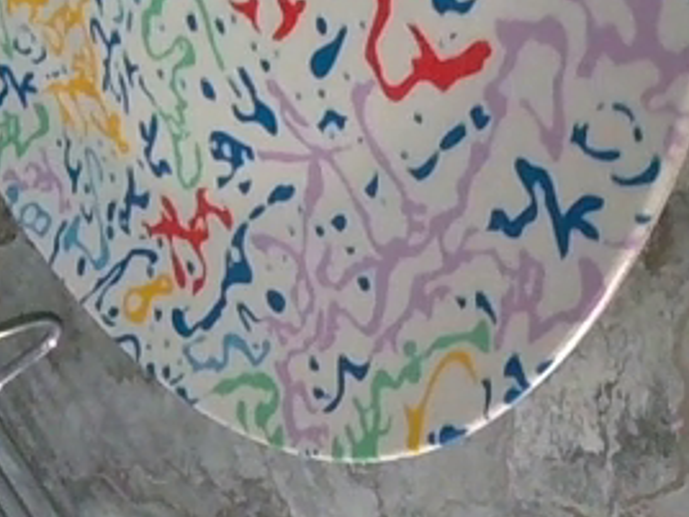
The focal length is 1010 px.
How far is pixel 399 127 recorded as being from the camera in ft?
0.481

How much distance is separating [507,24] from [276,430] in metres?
0.101

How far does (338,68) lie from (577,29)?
0.162 feet

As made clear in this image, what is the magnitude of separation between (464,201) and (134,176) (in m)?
0.104

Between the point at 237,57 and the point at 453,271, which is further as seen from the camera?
the point at 237,57

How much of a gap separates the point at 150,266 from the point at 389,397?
86mm

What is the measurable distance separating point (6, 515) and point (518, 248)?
1.251ft

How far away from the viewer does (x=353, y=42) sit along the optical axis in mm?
147

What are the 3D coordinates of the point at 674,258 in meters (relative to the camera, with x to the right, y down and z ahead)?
(0.041, 0.000, 0.122)

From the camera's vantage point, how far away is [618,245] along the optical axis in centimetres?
10.9

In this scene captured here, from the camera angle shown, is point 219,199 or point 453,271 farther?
point 219,199

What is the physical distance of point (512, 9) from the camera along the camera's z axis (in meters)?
0.121

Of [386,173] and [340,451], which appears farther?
[340,451]

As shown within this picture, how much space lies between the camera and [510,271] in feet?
0.437

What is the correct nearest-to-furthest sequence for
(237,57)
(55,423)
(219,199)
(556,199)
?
1. (556,199)
2. (237,57)
3. (219,199)
4. (55,423)

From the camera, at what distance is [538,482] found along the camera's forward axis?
160 mm

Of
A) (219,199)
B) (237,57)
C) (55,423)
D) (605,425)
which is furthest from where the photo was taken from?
(55,423)

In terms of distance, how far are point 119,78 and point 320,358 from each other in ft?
0.243

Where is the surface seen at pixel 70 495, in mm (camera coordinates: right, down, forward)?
(-96, 83, 373)

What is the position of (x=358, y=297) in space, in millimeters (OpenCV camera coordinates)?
(3, 6, 170)

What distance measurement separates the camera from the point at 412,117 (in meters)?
0.144

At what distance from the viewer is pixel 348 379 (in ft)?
0.577

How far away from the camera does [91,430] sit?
32.8 cm
